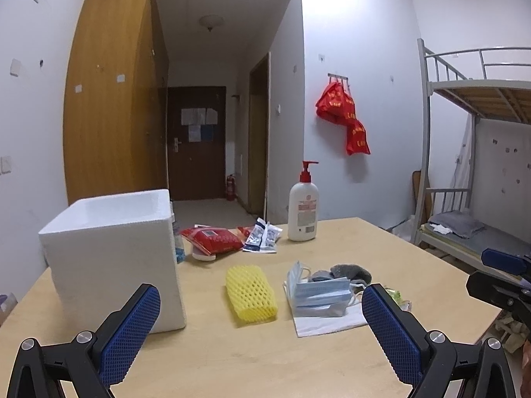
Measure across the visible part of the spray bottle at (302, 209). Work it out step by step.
Real span ≈ 19.7 cm
Edges: (301, 240), (306, 161)
Apparent span = √((306 − 301)² + (240 − 161)²) = 79 px
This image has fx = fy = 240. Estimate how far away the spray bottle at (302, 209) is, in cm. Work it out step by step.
Distance = focal length × real span ÷ apparent span = 240 × 19.7 ÷ 79 = 59.8 cm
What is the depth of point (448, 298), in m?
0.322
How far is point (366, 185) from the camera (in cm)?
200.0
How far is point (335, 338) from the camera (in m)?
0.278
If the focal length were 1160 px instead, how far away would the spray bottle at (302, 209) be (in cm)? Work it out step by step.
Distance = focal length × real span ÷ apparent span = 1160 × 19.7 ÷ 79 = 289.3 cm
